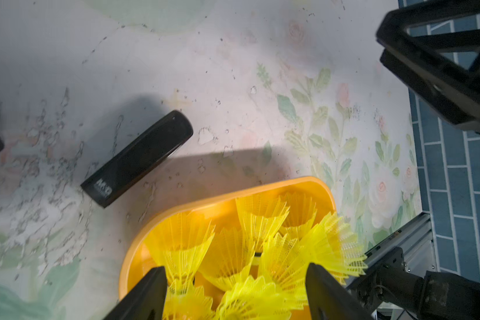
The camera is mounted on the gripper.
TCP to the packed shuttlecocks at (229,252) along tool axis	3.7 inches.
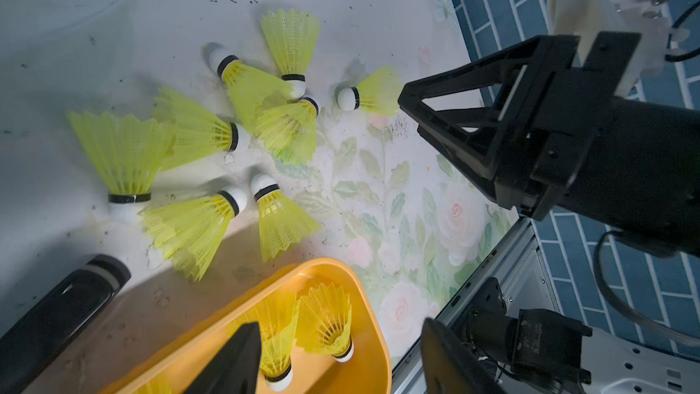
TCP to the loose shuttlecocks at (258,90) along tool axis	7.8 inches.
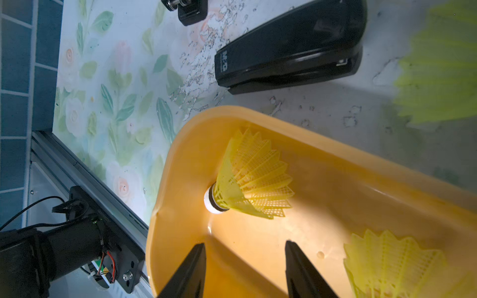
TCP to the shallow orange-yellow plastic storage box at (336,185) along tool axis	1.8 inches.
